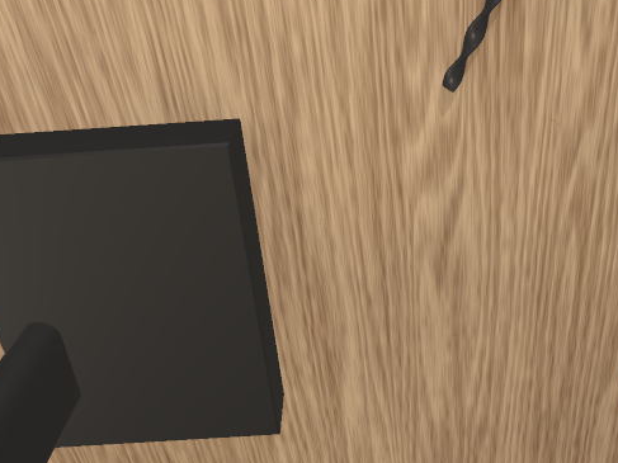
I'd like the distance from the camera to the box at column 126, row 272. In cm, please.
About 19.2 cm.
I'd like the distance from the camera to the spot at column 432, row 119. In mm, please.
187 mm, roughly.
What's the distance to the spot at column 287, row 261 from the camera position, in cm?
I'd estimate 21.6 cm.
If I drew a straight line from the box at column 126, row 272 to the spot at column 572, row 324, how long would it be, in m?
My estimate is 0.169 m.
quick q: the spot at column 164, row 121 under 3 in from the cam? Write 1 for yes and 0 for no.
0
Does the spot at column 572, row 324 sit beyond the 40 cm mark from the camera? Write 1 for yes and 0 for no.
0
